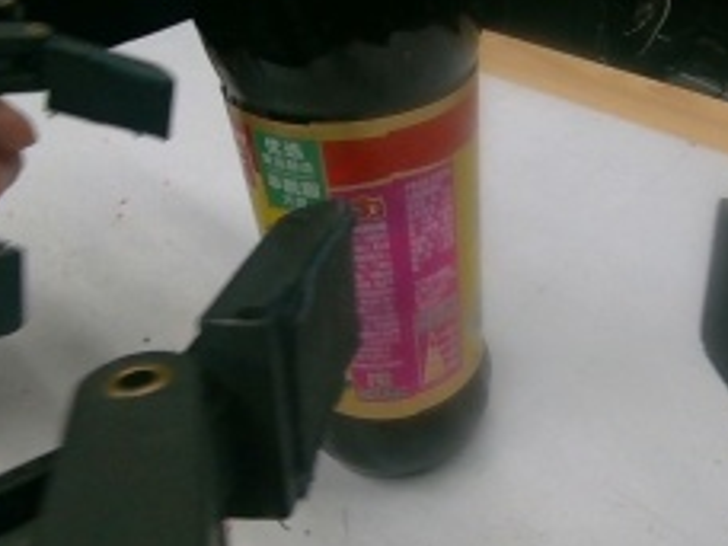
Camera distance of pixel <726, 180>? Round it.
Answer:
13 in.
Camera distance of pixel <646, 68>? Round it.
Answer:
70 in.
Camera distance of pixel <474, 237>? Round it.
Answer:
7 in.
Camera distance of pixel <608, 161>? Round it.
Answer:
14 in.
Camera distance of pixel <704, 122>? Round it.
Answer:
16 in.
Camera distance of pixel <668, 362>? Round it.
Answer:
10 in.
